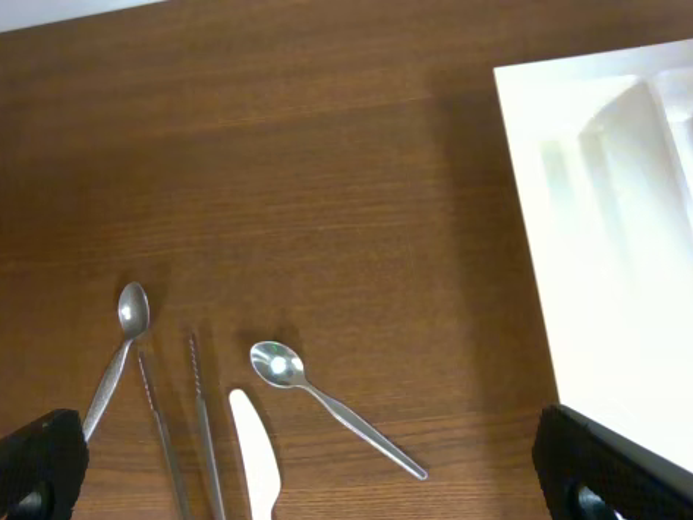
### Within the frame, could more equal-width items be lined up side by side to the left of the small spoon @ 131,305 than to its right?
no

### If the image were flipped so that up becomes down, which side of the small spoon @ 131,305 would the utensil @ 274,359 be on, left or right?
right

